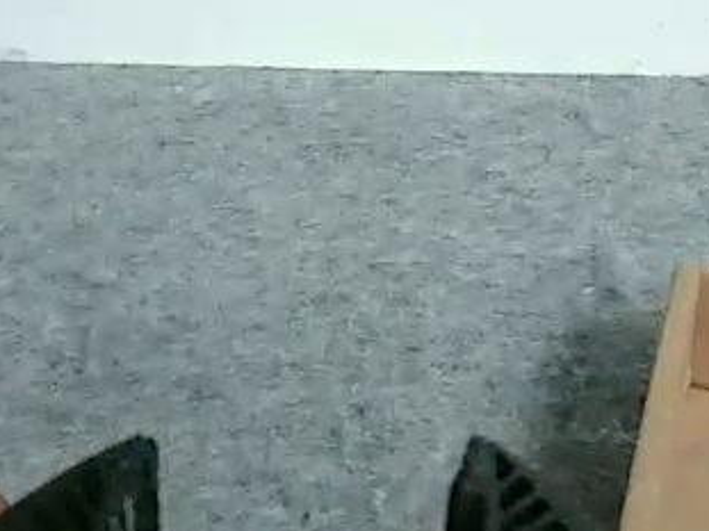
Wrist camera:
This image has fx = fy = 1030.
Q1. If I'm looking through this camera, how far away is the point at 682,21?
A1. 438 millimeters

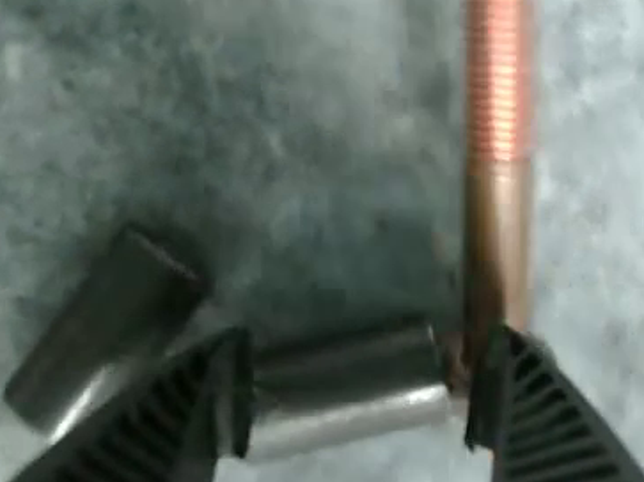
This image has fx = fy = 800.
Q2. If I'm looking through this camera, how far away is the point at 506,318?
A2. 128 millimeters

